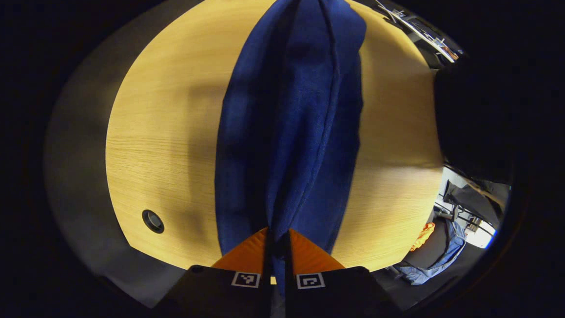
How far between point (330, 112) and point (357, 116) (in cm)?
4.8

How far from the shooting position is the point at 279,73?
0.177m

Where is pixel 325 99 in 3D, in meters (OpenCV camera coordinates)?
(0.053, -0.084, 0.174)

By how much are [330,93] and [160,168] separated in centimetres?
27.7

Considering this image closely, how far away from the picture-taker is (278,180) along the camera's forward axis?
17.4 centimetres

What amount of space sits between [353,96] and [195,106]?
0.221 metres

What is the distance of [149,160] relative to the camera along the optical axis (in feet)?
0.624

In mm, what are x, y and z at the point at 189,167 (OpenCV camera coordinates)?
(-133, 12, 195)

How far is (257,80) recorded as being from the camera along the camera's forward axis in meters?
0.178

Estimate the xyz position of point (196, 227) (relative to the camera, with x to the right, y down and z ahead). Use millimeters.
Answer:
(-142, 126, 206)

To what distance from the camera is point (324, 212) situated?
20.5cm

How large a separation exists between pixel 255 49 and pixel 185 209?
0.297 metres

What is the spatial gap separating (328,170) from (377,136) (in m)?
0.098

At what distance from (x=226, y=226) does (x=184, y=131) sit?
0.550 feet

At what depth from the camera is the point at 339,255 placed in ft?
0.739

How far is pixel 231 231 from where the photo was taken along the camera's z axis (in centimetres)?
19.5

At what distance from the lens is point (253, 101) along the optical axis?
7.13 inches

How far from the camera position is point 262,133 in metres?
0.183
